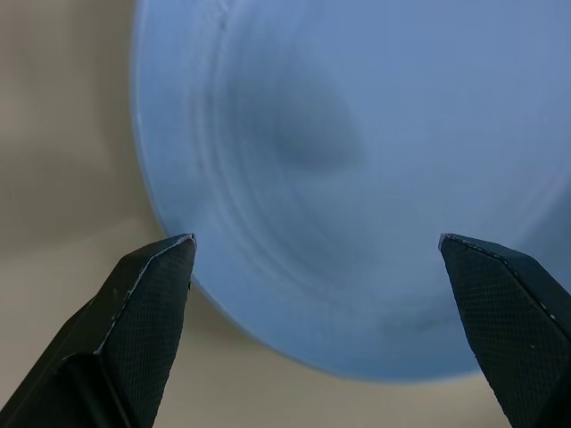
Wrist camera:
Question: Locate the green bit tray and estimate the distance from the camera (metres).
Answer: This image doesn't seem to have a green bit tray in it.

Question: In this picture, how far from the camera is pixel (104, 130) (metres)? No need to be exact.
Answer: 0.10 meters

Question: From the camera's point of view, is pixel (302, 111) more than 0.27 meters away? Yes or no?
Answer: no

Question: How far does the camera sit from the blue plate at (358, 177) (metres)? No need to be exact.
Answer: 0.13 meters

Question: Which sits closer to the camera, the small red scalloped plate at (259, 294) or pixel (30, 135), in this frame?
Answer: I don't see any small red scalloped plate in this image.

